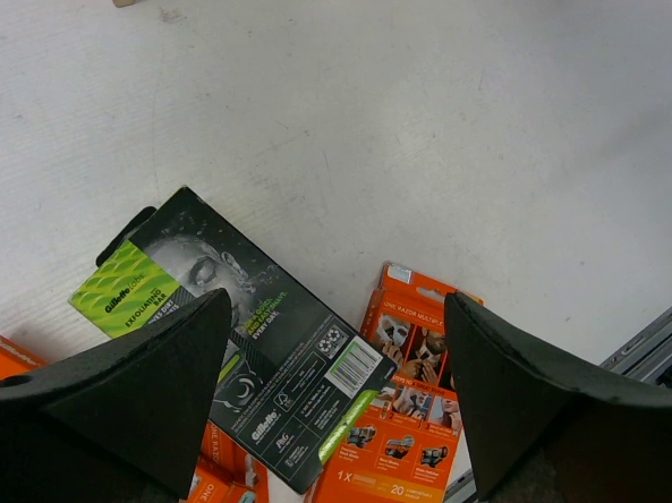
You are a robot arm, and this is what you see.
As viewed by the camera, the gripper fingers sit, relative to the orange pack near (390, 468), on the left.
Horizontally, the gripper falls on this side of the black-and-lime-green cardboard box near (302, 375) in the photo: right
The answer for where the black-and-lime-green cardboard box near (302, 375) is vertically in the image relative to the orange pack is up.
